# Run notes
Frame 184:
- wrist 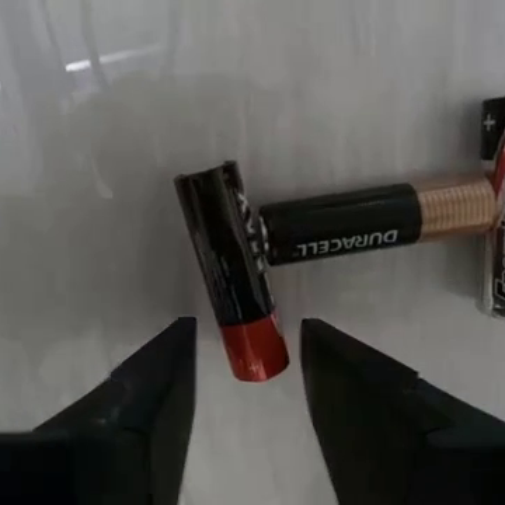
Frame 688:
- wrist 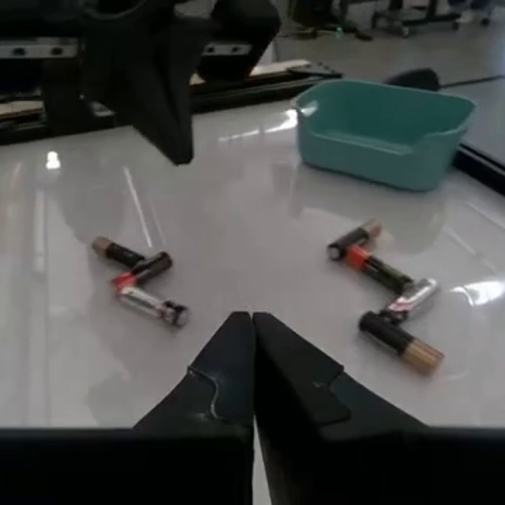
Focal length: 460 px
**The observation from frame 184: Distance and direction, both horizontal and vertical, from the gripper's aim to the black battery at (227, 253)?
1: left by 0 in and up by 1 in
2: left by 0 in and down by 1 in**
1: left by 0 in and up by 1 in

